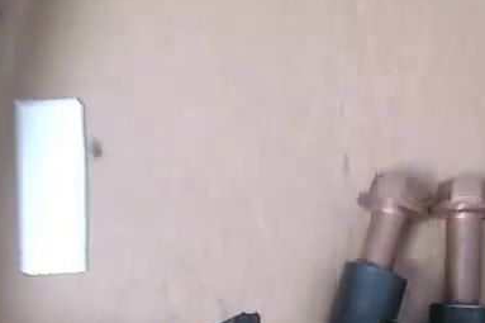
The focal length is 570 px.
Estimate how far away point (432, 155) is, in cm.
17.5
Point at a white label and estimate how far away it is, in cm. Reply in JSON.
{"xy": [51, 185], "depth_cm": 16.7}
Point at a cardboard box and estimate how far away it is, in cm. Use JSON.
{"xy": [209, 48], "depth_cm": 17.6}
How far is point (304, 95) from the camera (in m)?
0.175
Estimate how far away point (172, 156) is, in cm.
17.1
